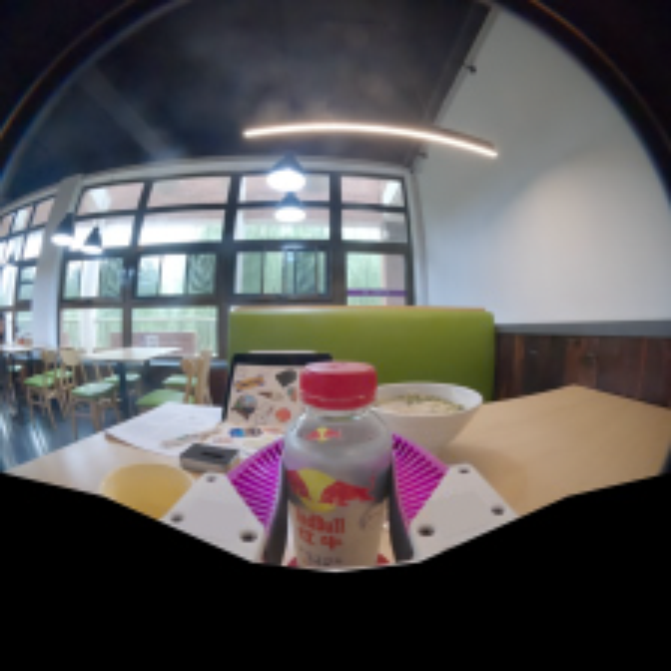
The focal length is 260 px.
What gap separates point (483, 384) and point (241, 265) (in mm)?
2854

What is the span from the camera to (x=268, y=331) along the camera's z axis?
1.17 m

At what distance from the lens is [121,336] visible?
2.51 meters

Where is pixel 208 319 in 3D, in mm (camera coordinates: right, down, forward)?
(-1563, -182, 2903)

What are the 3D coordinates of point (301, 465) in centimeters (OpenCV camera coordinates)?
(-1.5, 5.4, 9.7)

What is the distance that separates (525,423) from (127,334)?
3.77 metres

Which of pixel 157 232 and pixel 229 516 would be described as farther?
pixel 157 232

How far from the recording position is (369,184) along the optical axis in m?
3.00

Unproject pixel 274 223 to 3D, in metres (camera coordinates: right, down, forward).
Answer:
(-0.781, -1.372, 2.976)

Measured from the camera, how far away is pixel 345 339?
1.17 metres

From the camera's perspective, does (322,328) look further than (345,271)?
No

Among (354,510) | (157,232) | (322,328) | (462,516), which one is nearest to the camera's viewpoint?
(462,516)

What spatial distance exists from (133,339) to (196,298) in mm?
1057

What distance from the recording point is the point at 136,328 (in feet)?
8.50

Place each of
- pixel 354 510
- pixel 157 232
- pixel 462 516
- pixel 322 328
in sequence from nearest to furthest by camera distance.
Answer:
pixel 462 516
pixel 354 510
pixel 322 328
pixel 157 232

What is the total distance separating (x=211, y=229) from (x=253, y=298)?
1.07 meters

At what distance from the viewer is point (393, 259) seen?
3.08 meters

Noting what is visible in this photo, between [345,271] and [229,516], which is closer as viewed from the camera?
[229,516]

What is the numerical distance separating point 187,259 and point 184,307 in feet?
1.99

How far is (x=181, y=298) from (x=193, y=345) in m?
0.61

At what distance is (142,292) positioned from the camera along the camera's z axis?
2.60 meters

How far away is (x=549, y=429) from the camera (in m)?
0.38

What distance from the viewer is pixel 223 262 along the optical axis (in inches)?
114.32
